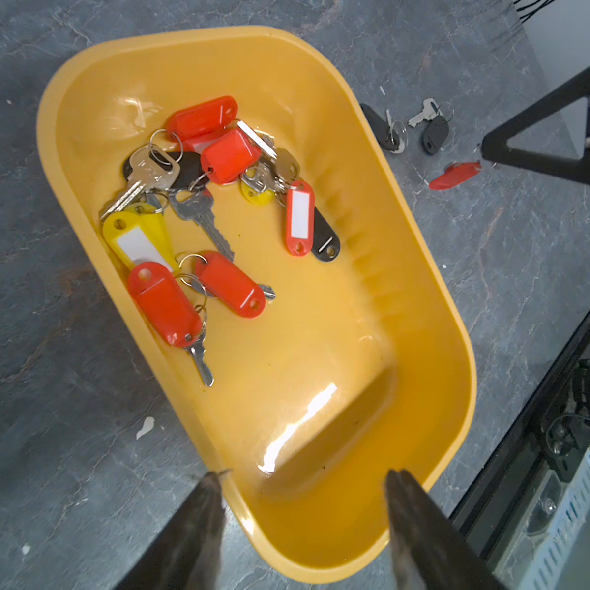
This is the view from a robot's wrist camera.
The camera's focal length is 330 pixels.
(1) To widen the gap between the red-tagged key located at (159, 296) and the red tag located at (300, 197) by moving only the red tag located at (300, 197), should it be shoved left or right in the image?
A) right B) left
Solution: A
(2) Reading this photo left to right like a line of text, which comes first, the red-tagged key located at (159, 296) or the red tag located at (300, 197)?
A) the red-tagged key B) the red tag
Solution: A
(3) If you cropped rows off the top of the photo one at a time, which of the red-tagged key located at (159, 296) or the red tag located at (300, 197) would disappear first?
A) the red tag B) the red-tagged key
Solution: A
